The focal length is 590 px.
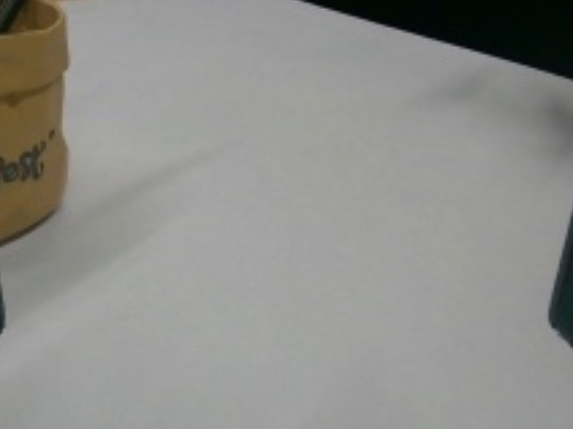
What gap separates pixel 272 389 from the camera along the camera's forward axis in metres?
0.179

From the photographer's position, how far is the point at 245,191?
0.921 feet

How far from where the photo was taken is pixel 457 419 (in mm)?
186

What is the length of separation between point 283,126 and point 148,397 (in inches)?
8.79

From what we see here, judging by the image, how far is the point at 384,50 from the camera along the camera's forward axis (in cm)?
56.0

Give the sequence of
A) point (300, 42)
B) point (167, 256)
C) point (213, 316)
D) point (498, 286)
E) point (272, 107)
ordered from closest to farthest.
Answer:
1. point (213, 316)
2. point (167, 256)
3. point (498, 286)
4. point (272, 107)
5. point (300, 42)

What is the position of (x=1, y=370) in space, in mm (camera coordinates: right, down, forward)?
(-82, 45, 161)

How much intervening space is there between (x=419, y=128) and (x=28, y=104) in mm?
273

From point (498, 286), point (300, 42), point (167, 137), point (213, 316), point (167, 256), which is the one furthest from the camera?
point (300, 42)

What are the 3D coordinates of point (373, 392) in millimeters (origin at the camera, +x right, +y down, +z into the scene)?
(27, 56, 187)

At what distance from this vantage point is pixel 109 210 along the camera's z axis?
0.243 metres

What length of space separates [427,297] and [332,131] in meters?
0.156

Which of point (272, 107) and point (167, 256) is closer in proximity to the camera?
point (167, 256)

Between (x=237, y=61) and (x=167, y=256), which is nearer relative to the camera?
(x=167, y=256)

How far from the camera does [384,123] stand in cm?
39.7

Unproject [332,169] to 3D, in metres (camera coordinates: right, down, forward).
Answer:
(0.024, -0.024, 0.320)

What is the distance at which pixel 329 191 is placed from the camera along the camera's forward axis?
29.9 centimetres

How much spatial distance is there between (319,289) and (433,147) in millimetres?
183

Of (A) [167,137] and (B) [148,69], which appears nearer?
(A) [167,137]

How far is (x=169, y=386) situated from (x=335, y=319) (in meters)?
0.070

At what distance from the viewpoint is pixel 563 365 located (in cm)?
22.0

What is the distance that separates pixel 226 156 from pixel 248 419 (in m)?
0.169

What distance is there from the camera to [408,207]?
11.85 inches
